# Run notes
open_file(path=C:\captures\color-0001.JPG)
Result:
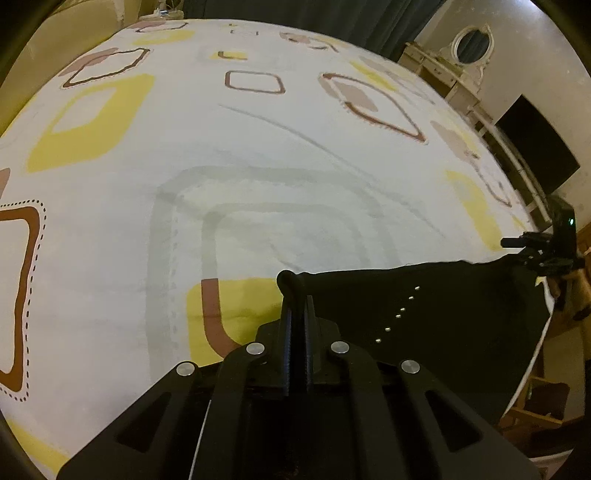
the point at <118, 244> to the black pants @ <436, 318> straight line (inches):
12.3
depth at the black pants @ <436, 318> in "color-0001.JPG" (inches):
7.8
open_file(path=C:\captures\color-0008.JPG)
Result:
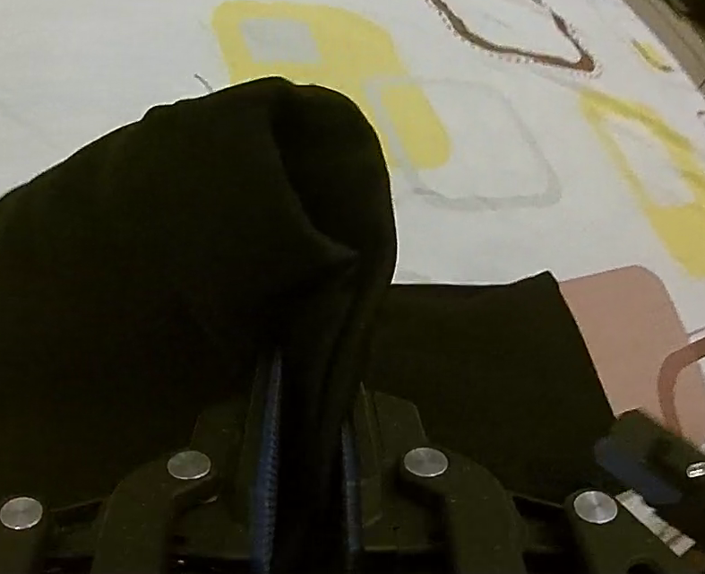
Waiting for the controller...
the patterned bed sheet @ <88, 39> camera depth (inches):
14.6
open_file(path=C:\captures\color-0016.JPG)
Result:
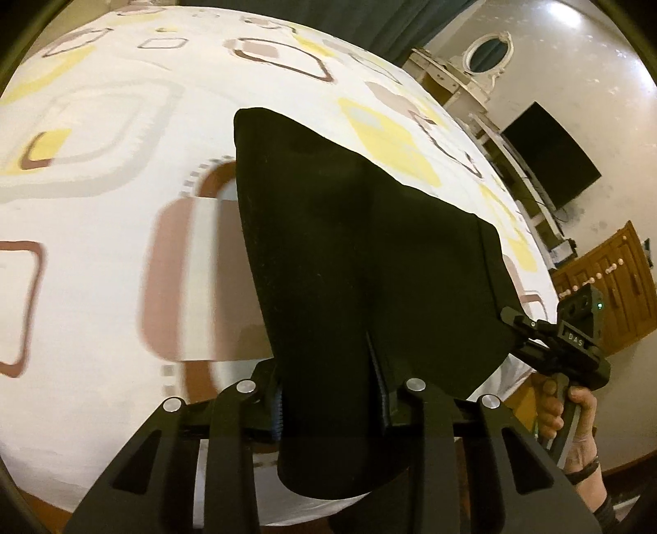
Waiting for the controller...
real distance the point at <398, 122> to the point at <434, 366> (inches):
20.6
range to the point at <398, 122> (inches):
18.7
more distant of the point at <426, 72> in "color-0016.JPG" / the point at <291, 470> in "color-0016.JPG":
point at <426, 72> in "color-0016.JPG"
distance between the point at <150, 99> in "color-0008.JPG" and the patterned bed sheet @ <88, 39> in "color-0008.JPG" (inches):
3.4
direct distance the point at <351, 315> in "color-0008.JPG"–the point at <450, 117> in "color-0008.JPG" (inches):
15.8
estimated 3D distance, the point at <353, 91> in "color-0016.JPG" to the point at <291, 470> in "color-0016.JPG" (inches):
24.6
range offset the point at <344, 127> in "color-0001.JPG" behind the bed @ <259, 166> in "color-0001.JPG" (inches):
3.7
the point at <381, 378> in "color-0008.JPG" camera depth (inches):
11.6
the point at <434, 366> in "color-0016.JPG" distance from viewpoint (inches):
6.2
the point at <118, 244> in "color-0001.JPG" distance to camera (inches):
5.9
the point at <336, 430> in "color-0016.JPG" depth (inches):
3.3
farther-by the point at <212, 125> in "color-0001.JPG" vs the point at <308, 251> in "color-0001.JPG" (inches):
1.6
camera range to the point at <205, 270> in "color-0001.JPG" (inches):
6.6
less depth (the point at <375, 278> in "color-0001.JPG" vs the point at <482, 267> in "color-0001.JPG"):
point at <375, 278> in "color-0001.JPG"
